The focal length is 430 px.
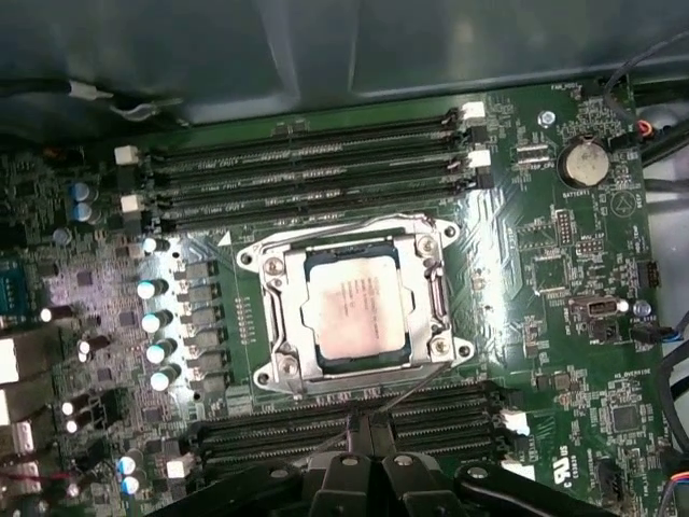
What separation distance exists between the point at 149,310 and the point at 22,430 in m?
0.071

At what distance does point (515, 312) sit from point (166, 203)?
0.170m

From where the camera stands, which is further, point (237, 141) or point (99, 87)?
point (237, 141)

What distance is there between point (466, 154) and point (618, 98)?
0.084 m

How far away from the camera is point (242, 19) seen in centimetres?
12.2

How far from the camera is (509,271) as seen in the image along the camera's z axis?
20.2cm

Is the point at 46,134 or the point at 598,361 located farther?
the point at 598,361

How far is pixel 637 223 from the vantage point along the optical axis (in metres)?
0.204

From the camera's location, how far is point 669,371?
190 millimetres

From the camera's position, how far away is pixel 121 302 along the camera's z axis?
0.647 feet

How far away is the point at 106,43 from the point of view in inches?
4.96

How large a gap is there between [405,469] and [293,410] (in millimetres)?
103

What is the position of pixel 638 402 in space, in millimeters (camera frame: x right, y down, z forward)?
(145, 68, 206)

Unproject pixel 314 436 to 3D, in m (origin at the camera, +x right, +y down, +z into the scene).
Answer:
(-0.013, 0.080, 0.197)

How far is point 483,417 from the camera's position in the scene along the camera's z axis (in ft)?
0.650

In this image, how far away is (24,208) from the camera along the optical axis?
19.4cm

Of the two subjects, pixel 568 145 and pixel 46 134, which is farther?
pixel 568 145
